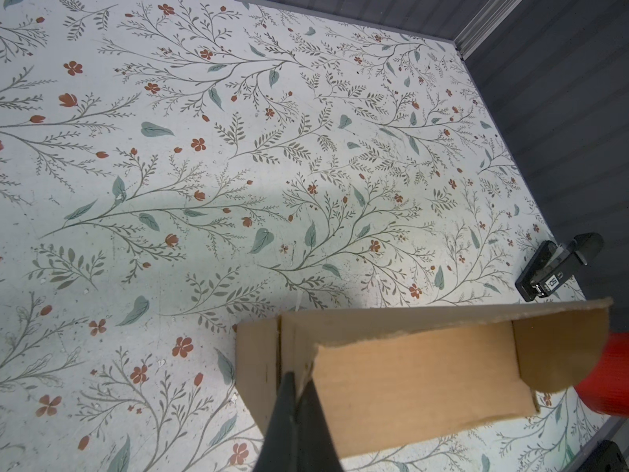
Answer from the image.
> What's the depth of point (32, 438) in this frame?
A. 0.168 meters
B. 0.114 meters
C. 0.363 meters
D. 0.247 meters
A.
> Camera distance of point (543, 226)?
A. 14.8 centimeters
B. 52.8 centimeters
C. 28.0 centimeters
B.
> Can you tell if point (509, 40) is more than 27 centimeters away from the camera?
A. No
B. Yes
B.
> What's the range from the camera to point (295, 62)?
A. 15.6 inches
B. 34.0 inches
A.
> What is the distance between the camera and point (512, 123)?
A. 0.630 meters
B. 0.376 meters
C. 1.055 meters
A.
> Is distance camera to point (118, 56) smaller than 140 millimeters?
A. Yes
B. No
B.
